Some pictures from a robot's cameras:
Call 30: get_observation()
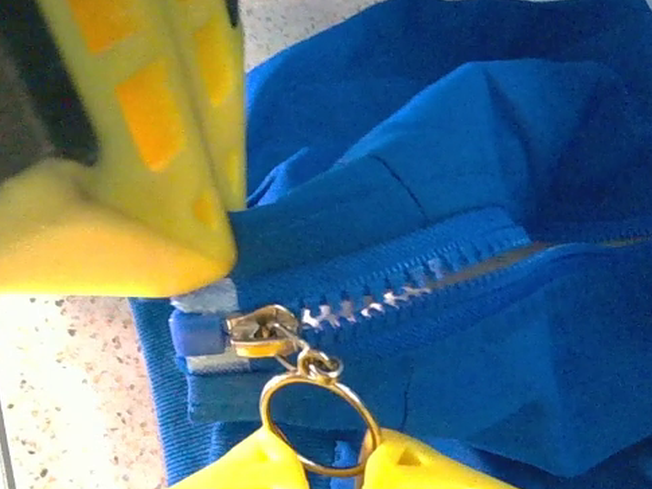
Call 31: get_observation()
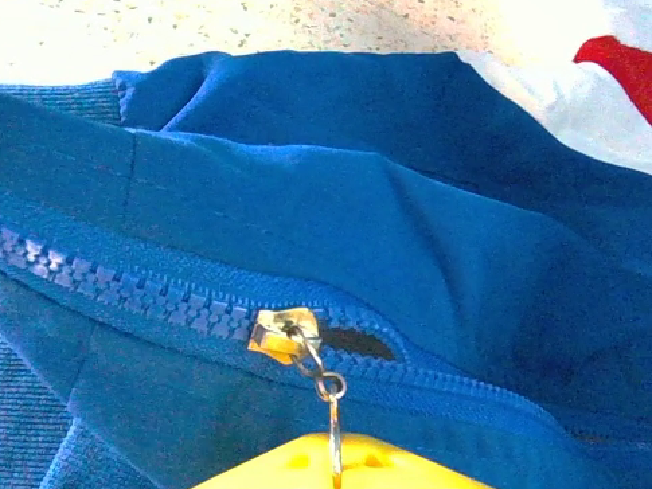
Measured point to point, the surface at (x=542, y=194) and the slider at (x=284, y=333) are 16.3 centimetres apart.
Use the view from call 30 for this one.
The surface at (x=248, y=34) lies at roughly 31.9 centimetres from the camera.
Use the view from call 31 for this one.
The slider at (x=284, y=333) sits 8.9 centimetres from the camera.
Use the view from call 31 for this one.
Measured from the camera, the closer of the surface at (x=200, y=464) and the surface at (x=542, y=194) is the surface at (x=200, y=464).
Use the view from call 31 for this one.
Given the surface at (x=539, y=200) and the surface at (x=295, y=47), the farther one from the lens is the surface at (x=295, y=47).
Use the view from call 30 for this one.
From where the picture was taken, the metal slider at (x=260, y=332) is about 8.3 centimetres away.
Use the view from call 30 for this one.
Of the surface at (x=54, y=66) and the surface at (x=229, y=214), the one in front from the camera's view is the surface at (x=54, y=66).
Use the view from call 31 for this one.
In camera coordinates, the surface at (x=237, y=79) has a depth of 18.8 centimetres.
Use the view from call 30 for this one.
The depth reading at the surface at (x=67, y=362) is 22.4 centimetres.
